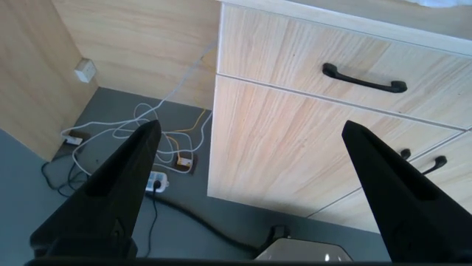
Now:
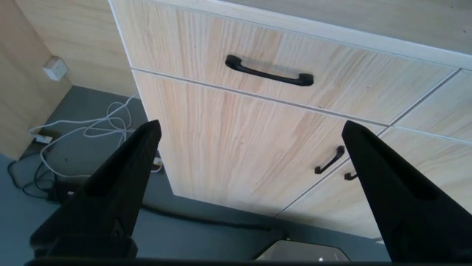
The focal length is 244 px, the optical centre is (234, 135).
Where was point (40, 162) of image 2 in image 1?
[73, 164]
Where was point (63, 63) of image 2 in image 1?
[92, 65]
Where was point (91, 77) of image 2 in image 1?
[120, 78]
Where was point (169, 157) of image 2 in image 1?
[219, 158]
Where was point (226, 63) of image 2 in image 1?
[324, 70]
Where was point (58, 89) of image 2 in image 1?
[87, 91]
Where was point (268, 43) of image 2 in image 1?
[371, 52]
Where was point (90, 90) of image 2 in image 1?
[116, 91]
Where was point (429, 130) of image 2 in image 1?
out of view
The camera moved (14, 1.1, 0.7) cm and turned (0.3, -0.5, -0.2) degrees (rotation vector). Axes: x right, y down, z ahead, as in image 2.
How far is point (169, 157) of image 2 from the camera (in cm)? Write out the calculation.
Same point in image 1: (219, 158)
Lens distortion: small
With the camera's turn undone = (219, 158) rotated by (-0.3, 0.5, 0.2) degrees = (221, 159)
Shift in x = 221 - 169 = 52 px
Pixels from centre = 221 - 234 = -13 px
Depth = (focal length * move right - pixels from centre * move ahead) / shift = (244 * 14 - (-13) * 0.7) / 52 = (3416 - (-9.1)) / 52 = 3425.1 / 52 = 65.9 cm
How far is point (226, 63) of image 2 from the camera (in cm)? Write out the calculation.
Same point in image 1: (324, 70)
Lens distortion: small
With the camera's turn undone = (324, 70) rotated by (-0.3, 0.5, 0.2) degrees = (327, 71)
Shift in x = 327 - 226 = 101 px
Pixels from centre = 327 - 234 = 93 px
Depth = (focal length * move right - pixels from centre * move ahead) / shift = (244 * 14 - 93 * 0.7) / 101 = (3416 - 65.1) / 101 = 3350.9 / 101 = 33.2 cm
